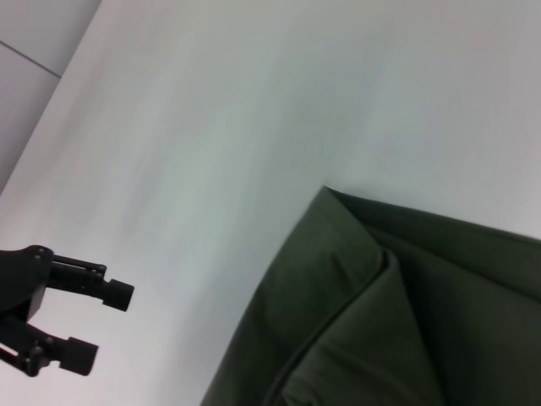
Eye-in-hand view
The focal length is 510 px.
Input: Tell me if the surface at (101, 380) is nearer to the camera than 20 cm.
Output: No.
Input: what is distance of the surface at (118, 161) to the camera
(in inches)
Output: Around 22.8 in.
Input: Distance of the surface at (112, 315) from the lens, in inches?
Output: Around 19.5 in.
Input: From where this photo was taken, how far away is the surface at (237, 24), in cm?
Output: Around 52.8 cm.
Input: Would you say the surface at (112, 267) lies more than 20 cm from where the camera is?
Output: Yes.
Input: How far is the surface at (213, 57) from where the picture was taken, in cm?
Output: Around 53.7 cm.
